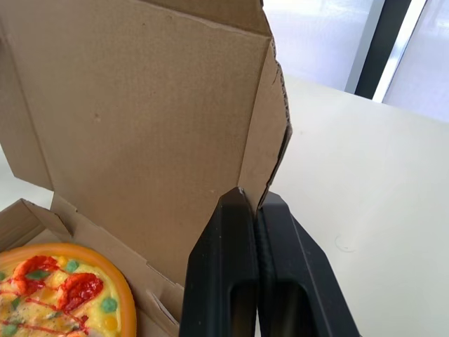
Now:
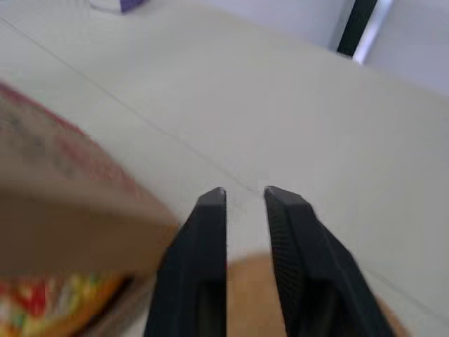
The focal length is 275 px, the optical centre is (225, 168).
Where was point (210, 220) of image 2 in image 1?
on the gripper
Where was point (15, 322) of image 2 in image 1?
out of view
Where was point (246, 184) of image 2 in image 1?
hidden
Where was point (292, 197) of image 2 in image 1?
on the gripper
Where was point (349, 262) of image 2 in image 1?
on the gripper
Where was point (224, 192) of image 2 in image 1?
on the gripper
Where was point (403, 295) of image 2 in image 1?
out of view
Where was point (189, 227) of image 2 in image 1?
on the gripper
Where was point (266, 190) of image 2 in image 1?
on the gripper
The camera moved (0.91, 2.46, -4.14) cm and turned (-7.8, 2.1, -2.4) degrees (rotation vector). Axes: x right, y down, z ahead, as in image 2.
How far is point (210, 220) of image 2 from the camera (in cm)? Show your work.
Same point in image 1: it moves with the camera, so can't triangulate
Estimated depth ≈ 7.1 cm
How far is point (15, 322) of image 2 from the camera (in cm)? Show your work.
Same point in image 1: out of view, so can't triangulate
Estimated depth ≈ 19.3 cm
